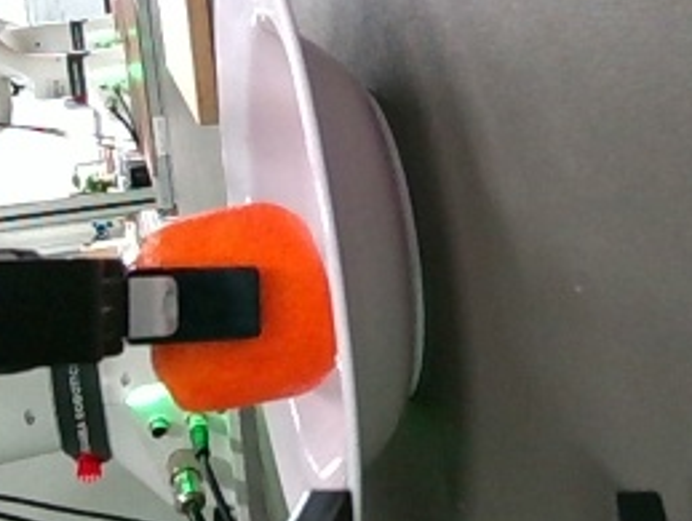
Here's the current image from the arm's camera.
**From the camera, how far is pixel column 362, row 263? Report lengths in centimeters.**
Roughly 25.7 centimetres.

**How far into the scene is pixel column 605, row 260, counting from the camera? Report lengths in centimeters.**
Roughly 18.1 centimetres.

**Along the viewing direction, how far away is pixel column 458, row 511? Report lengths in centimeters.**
Roughly 29.9 centimetres.

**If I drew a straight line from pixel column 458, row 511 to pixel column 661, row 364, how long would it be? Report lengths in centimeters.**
Roughly 14.5 centimetres.

